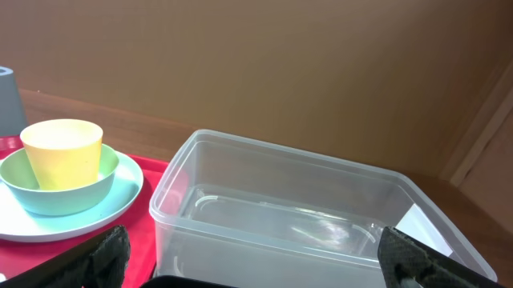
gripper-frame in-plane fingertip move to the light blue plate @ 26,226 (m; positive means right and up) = [-0.243, -0.123]
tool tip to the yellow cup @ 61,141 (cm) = 30.1
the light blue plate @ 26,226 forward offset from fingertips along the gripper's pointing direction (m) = 0.138
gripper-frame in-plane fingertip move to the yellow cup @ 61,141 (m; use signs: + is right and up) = [-0.222, -0.050]
